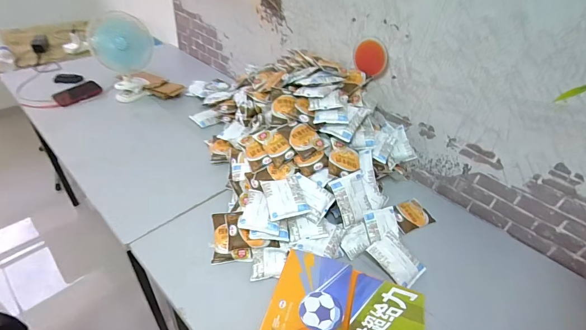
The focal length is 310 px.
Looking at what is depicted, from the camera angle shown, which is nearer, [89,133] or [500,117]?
[500,117]

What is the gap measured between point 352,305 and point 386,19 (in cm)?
77.1

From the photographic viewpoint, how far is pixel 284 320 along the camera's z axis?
1.806 ft

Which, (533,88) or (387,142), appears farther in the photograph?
(387,142)

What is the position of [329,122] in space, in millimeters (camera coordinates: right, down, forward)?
(103, -119, 881)

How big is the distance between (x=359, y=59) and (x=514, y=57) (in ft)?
1.37

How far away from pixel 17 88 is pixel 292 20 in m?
1.10

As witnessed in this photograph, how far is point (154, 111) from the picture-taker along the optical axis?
121.1 cm

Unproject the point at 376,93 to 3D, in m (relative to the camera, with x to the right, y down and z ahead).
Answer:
(0.272, -0.233, 1.017)

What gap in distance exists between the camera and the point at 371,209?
83.6 centimetres

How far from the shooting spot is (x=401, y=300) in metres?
0.60

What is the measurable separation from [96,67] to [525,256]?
178.1 cm

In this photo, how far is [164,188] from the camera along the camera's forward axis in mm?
1178

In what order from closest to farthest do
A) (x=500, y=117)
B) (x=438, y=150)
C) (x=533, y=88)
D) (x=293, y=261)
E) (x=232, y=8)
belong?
1. (x=293, y=261)
2. (x=533, y=88)
3. (x=500, y=117)
4. (x=438, y=150)
5. (x=232, y=8)

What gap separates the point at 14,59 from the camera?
140.5 centimetres

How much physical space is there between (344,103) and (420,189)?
0.38 metres

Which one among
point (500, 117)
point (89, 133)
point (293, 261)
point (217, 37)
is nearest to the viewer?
point (293, 261)

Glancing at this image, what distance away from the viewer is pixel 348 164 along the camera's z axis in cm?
85.3

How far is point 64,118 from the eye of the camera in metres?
1.10

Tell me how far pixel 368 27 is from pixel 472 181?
555 mm

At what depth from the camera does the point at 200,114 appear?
1211 mm

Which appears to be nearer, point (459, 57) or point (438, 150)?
point (459, 57)

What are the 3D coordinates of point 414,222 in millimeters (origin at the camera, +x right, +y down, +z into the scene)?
(347, 164, 893)
